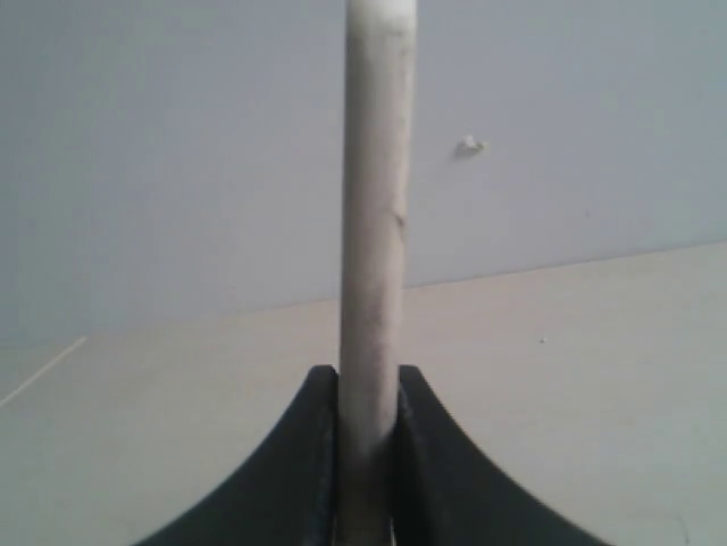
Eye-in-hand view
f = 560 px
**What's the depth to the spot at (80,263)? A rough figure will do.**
0.65 metres

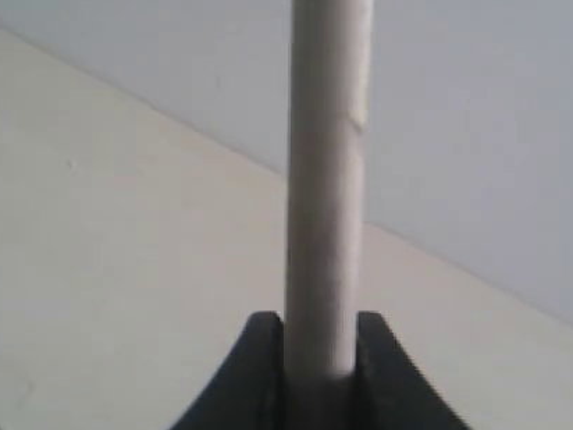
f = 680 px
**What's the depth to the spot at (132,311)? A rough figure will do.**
0.34 metres

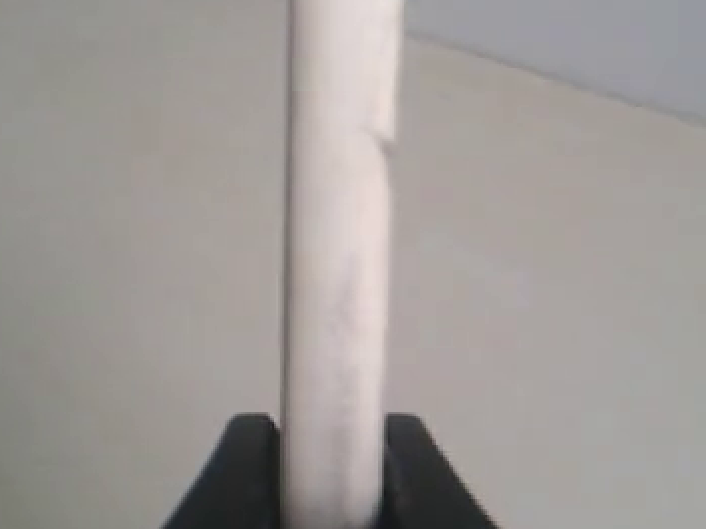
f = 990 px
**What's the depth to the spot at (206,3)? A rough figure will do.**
0.67 metres

